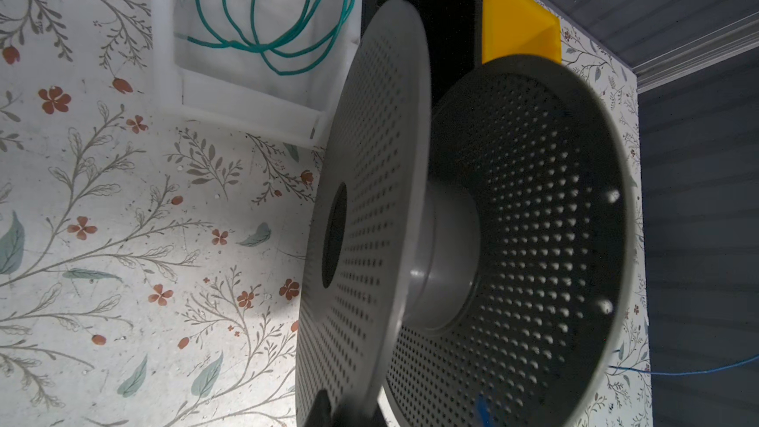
Suppose a camera move to centre the white tray near column 251, row 109 is too small. Which side of centre will the white tray near column 251, row 109 still be on, right or left? Answer: Left
If you pull the white tray near column 251, row 109 toward the centre of the photo, on which side of it are you, left or right? Answer: Right
